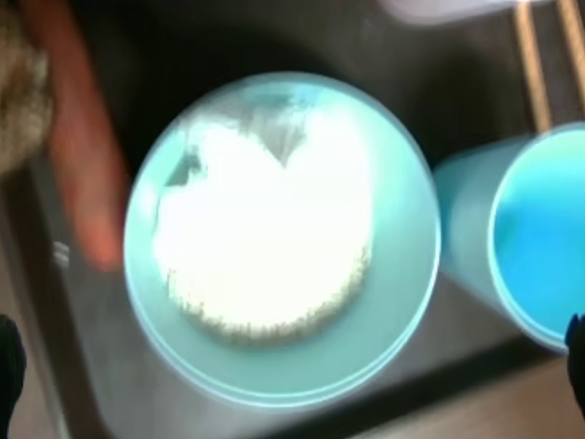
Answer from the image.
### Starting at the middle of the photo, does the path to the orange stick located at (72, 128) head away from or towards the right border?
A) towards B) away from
B)

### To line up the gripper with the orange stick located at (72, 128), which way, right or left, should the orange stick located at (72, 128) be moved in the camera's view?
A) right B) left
A)

